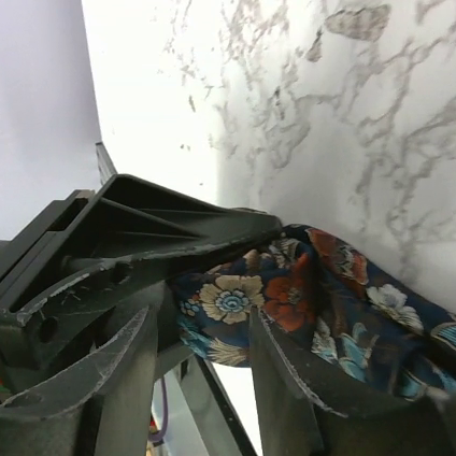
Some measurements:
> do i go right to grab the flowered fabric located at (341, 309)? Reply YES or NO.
YES
